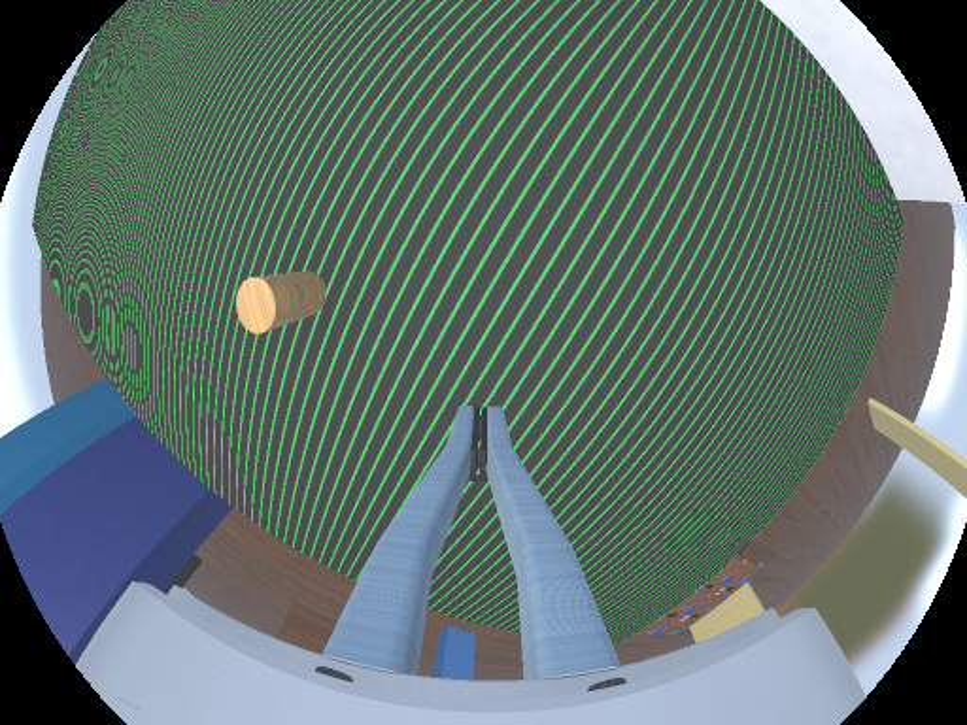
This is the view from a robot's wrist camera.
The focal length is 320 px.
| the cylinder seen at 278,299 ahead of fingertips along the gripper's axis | 0.9 centimeters. |
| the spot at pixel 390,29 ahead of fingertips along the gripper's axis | 5.7 centimeters. |
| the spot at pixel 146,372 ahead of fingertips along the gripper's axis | 5.9 centimeters. |
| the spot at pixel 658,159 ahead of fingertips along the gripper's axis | 5.2 centimeters. |
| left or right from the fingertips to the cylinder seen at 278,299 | Left. |
